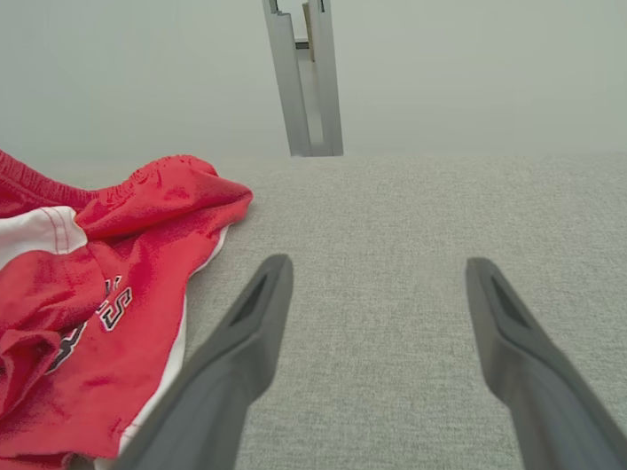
more distant of the shorts at <0, 287> / the point at <456, 55> = point at <456, 55>
3D distance between the shorts at <0, 287> and the point at <137, 352> (cm) = 8.2
far object the point at <572, 235> vs the point at <330, 22> = point at <330, 22>
3D distance between the point at <125, 243> and the point at <330, 22> (cm) = 49.9
depth at the point at <128, 188> (cm) = 31.6
the point at <125, 243> vs the point at <89, 75> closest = point at <125, 243>
dist the point at <456, 55> to the point at <128, 188> (cm) = 52.9
Euclidean distance the point at <572, 235> to the point at <89, 75> (cm) = 77.6
